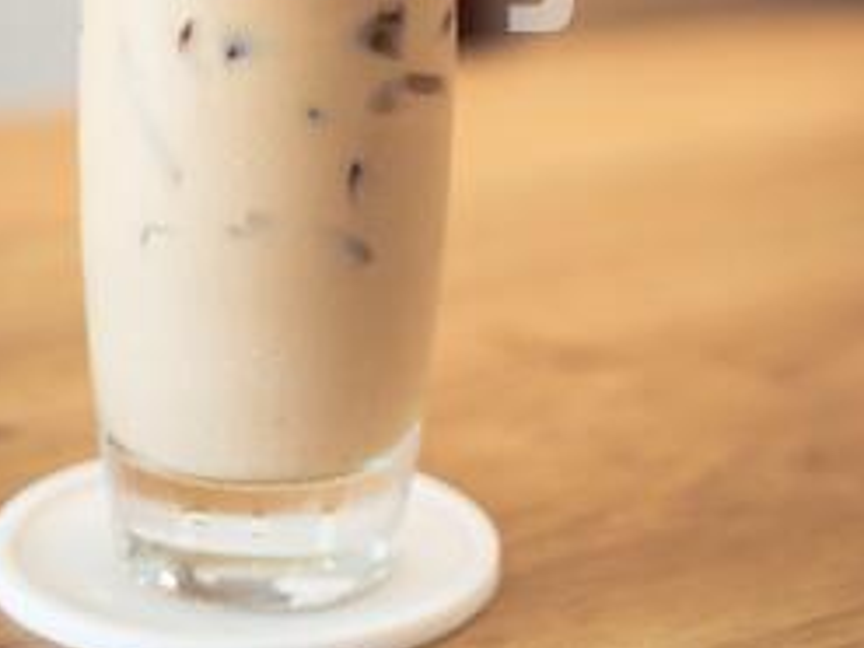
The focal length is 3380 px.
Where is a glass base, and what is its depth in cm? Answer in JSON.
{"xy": [260, 530], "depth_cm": 59.6}
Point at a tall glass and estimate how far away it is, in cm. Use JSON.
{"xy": [257, 148], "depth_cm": 58.6}
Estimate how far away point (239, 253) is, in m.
0.592
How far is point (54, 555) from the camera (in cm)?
60.6
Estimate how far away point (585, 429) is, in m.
0.675
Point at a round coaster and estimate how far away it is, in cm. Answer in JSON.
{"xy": [225, 639], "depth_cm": 56.9}
